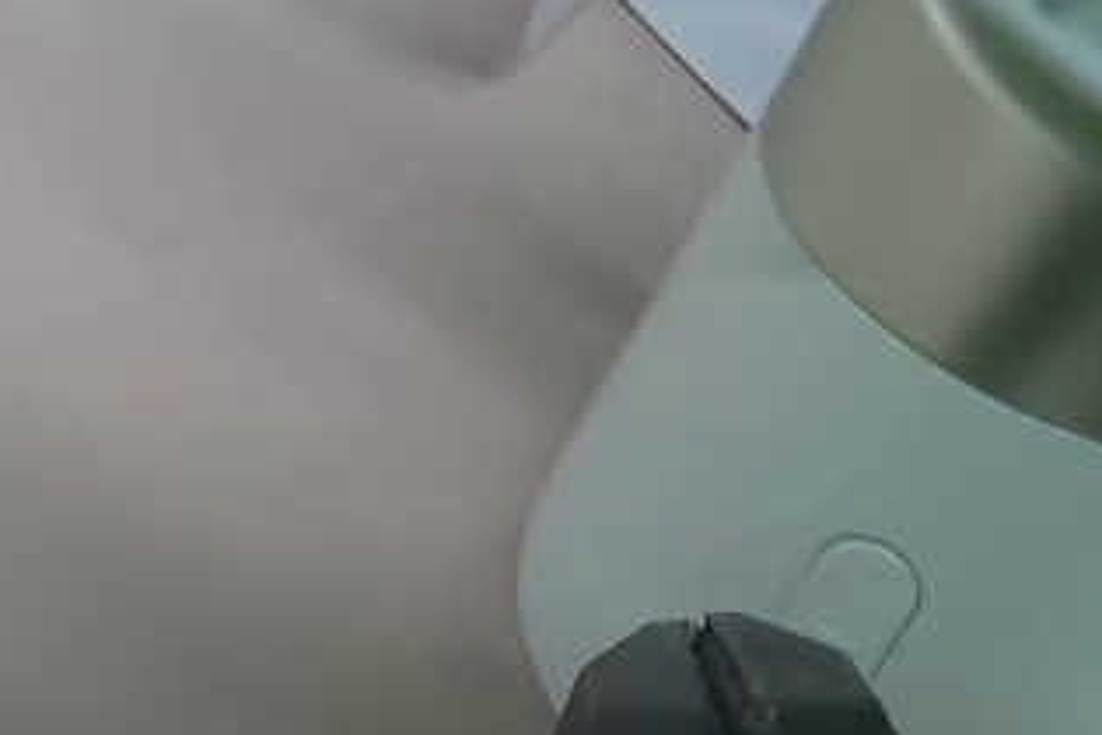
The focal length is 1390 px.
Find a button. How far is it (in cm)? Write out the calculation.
Location: (858, 593)
Opposite edges: (810, 570), (904, 631)
Size in pixels = sqrt((904 - 810)^2 + (631 - 570)^2) = 112 px
True size: about 1.1 cm
Distance from the camera = focal length * true size / size in pixels = 1390 * 1.1 / 112 = 13.7 cm
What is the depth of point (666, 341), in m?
0.15
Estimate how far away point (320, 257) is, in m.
0.20
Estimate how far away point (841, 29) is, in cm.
12.8
